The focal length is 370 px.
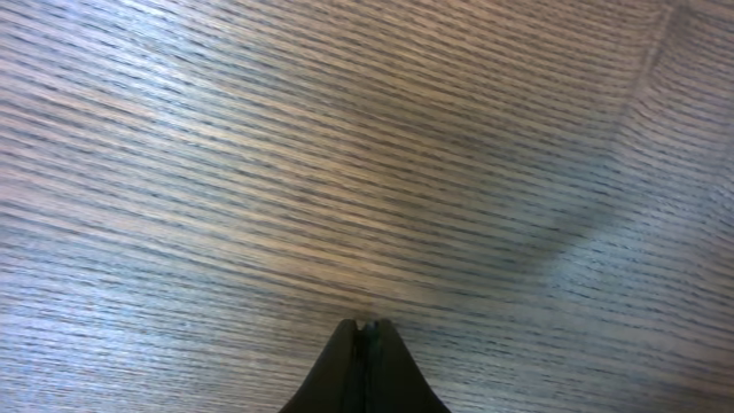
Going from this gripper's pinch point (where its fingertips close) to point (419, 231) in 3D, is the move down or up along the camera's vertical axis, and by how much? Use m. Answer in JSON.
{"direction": "up", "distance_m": 0.027}

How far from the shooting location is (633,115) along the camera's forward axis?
10.2 centimetres

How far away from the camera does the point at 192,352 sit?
10.3cm

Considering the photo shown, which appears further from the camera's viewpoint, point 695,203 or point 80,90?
point 695,203

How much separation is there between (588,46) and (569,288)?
68mm

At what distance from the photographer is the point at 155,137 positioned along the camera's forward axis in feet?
0.29

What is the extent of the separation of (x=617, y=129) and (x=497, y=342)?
0.230ft

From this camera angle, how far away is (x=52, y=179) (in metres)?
0.09

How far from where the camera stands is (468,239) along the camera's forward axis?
104mm

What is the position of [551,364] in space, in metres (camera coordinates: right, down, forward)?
(0.058, 0.049, 0.117)

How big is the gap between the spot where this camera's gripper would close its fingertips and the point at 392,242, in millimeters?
26

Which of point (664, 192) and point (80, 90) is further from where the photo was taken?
point (664, 192)

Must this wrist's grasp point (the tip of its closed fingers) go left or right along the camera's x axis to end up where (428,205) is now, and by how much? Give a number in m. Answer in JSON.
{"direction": "right", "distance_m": 0.017}

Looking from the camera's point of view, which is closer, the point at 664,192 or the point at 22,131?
the point at 22,131

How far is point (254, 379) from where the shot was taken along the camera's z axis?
0.350 ft

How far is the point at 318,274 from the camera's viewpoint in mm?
102

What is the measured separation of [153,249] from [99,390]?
4.5cm

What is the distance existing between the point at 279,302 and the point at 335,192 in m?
0.03

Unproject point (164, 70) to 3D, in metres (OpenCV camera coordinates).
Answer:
(-0.048, -0.032, 0.087)

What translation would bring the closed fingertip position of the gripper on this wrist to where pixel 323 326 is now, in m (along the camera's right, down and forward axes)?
(-0.012, 0.000, 0.010)

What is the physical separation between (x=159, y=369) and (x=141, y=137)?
0.06 metres

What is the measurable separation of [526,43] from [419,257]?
6.3 centimetres

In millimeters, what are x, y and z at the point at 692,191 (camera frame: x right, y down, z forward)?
(96, -5, 108)

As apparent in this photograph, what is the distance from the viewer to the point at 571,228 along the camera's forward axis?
0.11 m

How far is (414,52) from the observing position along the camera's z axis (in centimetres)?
9.2
